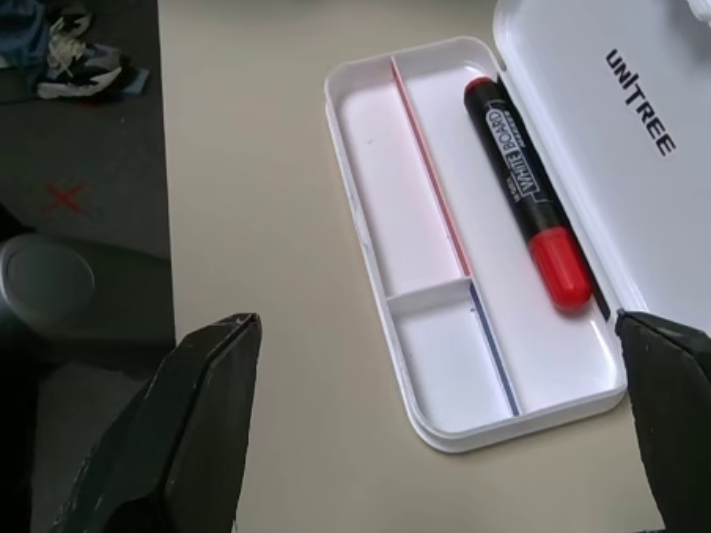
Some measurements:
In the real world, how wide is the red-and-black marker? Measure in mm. 19 millimetres
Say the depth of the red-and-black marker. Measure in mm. 251 millimetres
